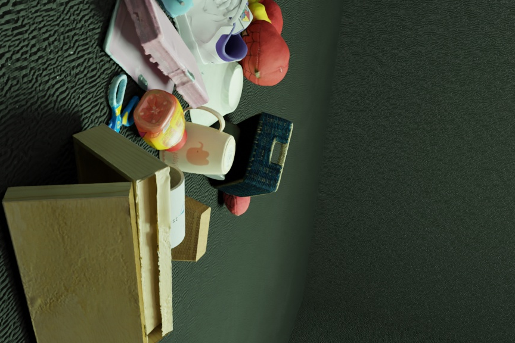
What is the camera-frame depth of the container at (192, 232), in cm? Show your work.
Opposite edges: (198, 201), (182, 261)
Real size parallel to the image plane ≈ 11.0 cm
Size in pixels = √((198 - 182)² + (261 - 201)²) = 62 px
Focal length ≈ 550 px
Depth = focal length × real size / size in pixels = 550 × 11.0 / 62 = 97.6 cm
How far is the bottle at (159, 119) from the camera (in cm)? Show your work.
Opposite edges: (159, 89), (159, 150)
Real size parallel to the image plane ≈ 8.7 cm
Size in pixels = 150 - 89 = 61 px
Depth = focal length × real size / size in pixels = 550 × 8.7 / 61 = 78.4 cm
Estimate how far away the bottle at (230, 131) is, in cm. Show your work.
Opposite edges: (226, 120), (221, 177)
Real size parallel to the image plane ≈ 11.3 cm
Size in pixels = √((226 - 221)² + (177 - 120)²) = 57 px
Depth = focal length × real size / size in pixels = 550 × 11.3 / 57 = 109.0 cm
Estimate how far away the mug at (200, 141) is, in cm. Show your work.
Opposite edges: (222, 115), (183, 171)
Real size parallel to the image plane ≈ 11.0 cm
Size in pixels = √((222 - 183)² + (171 - 115)²) = 68 px
Depth = focal length × real size / size in pixels = 550 × 11.0 / 68 = 89.0 cm
